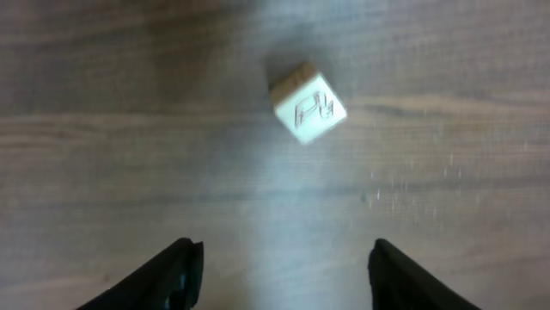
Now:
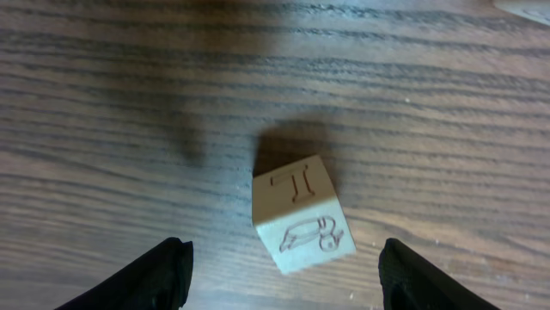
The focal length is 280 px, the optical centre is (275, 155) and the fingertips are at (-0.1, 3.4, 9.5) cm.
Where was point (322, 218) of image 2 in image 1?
[316, 94]
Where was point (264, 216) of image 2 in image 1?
[278, 103]
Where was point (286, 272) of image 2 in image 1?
[304, 143]
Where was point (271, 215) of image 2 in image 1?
[282, 101]
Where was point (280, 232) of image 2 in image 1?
[292, 112]
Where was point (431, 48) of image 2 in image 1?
out of view
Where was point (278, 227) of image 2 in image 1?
[290, 108]
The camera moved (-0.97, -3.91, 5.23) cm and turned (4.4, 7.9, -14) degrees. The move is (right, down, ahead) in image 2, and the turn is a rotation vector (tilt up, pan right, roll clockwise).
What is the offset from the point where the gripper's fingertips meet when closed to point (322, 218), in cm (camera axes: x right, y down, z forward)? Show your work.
In image 1: (316, 94)
Lens distortion: small
Corrected for the turn = (316, 94) rotated by (-4.4, -7.9, 14) degrees = (288, 123)
Disparity in y = 123 - 218 = -95 px
Pixels from centre = 123 - 155 = -32 px
Depth = (focal length * move down - pixels from centre * move ahead) / disparity = (280 * (-3.91) - (-32) * 5.23) / (-95) = (-1094.8 - (-167.36)) / (-95) = -927.44 / (-95) = 9.8 cm
Right of the camera = (x - centre x) * depth / focal length = (322 - 275) * 9.8 / 280 = 1.6 cm
Down from the camera = (y - centre y) * depth / focal length = (218 - 155) * 9.8 / 280 = 2.2 cm
Offset = (right, down, depth) - fingertips = (1.6, 2.2, 9.8) - (-0.1, 3.4, 9.5) = (1.7, -1.2, 0.3) cm
Between the fingers? maybe
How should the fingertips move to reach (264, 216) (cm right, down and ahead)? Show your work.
In image 1: (278, 103)
Lens distortion: small
Corrected for the turn = (278, 103) rotated by (-4.4, -7.9, 14) degrees = (250, 122)
Disparity in y = 122 - 216 = -94 px
Pixels from centre = 122 - 155 = -33 px
Depth = (focal length * move down - pixels from centre * move ahead) / disparity = (280 * (-3.91) - (-33) * 5.23) / (-94) = (-1094.8 - (-172.59)) / (-94) = -922.21 / (-94) = 9.8 cm
Right of the camera = (x - centre x) * depth / focal length = (264 - 275) * 9.8 / 280 = -0.4 cm
Down from the camera = (y - centre y) * depth / focal length = (216 - 155) * 9.8 / 280 = 2.1 cm
Offset = (right, down, depth) - fingertips = (-0.4, 2.1, 9.8) - (-0.1, 3.4, 9.5) = (-0.3, -1.3, 0.3) cm
Between the fingers? maybe
